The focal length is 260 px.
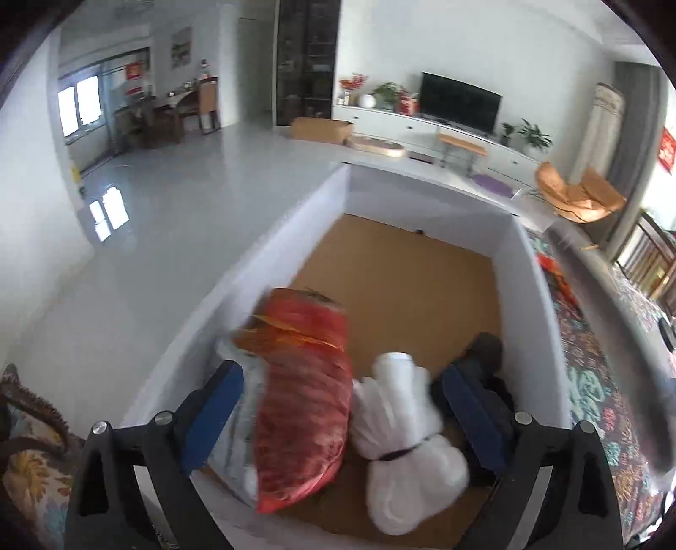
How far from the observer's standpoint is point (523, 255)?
284 millimetres

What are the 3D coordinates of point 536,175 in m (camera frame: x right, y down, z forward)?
(1.616, -0.960, 1.551)

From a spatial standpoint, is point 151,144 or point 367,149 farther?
point 151,144

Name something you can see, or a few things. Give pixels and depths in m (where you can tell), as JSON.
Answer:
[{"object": "white box", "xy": [295, 236], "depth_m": 0.320}, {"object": "red pillow", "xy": [304, 406]}, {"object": "white plush dog", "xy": [405, 440]}]

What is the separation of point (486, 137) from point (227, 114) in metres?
3.563

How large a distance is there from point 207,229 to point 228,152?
1.460 meters

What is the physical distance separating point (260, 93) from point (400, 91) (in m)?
2.438

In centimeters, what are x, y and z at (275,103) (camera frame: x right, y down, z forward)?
(-83.0, -235.4, 256.8)

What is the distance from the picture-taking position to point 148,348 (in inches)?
37.13

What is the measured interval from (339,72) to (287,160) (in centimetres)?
131.3

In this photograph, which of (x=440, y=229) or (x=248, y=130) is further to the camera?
(x=248, y=130)

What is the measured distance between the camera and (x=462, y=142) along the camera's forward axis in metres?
2.094

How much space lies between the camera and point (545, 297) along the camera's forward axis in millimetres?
217

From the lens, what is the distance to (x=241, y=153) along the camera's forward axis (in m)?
2.326

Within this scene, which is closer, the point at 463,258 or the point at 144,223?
the point at 463,258

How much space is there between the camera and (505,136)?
2.007m

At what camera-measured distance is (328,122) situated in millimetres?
2274

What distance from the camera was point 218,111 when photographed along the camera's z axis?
2.852 meters
